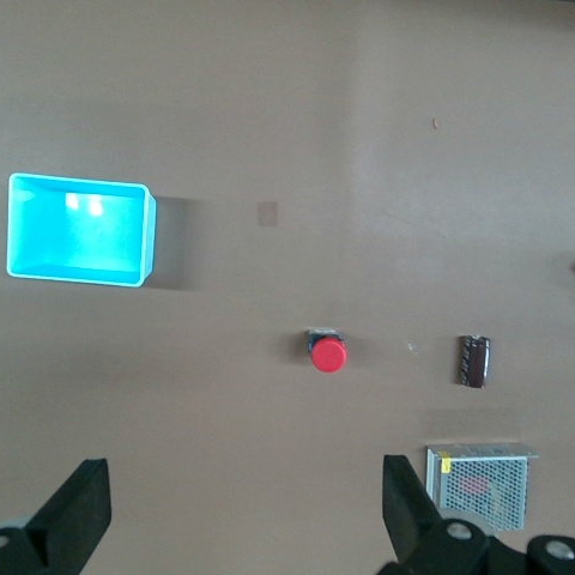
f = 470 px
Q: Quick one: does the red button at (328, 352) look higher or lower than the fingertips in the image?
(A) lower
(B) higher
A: B
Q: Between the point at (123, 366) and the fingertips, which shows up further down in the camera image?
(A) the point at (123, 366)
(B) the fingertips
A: B
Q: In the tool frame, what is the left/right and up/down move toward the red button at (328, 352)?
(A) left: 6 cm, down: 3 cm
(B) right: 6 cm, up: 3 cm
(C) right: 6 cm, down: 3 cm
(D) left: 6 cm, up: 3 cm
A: C
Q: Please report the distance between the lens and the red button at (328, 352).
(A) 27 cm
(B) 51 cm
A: B
